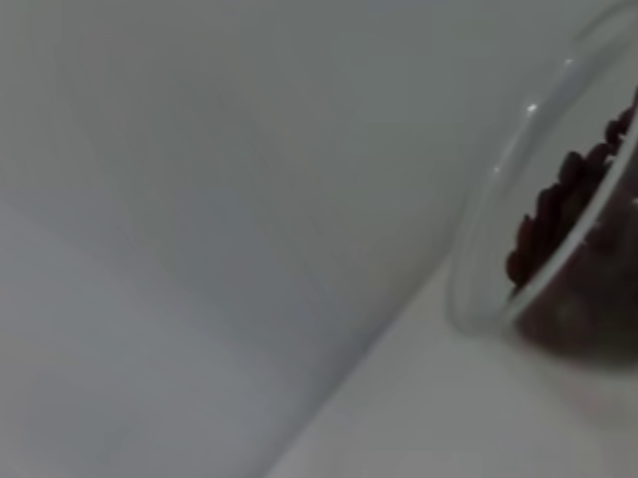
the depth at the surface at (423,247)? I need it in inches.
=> Around 24.7 inches.
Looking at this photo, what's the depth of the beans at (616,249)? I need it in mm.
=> The depth is 247 millimeters.
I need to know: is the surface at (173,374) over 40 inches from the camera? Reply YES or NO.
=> NO
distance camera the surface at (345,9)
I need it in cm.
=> Around 55.8 centimeters.
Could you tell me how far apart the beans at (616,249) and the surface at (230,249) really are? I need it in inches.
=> Estimated: 16.3 inches.
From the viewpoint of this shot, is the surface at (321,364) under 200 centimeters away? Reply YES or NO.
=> YES
